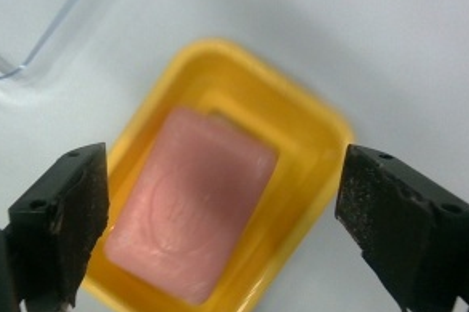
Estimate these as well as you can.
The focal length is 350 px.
Is the pink soap too wide to go between the gripper's fingers at their full opening of 3 centimetres? Yes or no? Answer: Yes.
The location of the yellow dish at pixel 215,80: how do I move the pink soap at pixel 208,165 there, using the camera's left/right, up/down and forward/back? Answer: Right 0.5 centimetres, then up 4.1 centimetres, then forward 2.4 centimetres.
